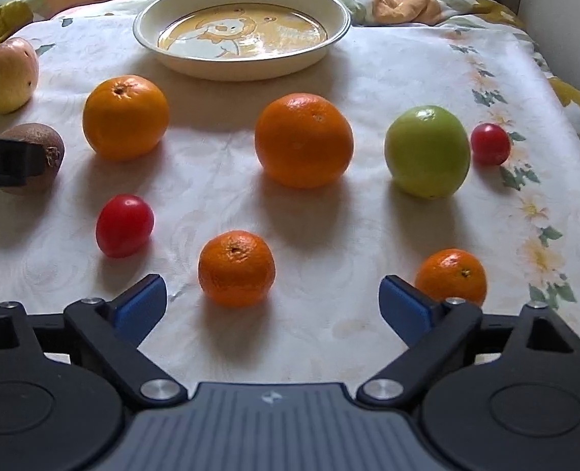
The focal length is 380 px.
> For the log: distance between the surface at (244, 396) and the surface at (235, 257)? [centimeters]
Roughly 10.2 cm
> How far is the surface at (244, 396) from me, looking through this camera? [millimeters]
Roughly 59 mm
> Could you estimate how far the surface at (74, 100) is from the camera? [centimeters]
Roughly 26.0 cm
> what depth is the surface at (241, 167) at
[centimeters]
Roughly 22.6 cm
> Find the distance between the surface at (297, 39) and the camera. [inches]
Roughly 12.2 in
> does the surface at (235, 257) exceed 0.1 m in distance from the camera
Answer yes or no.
Yes
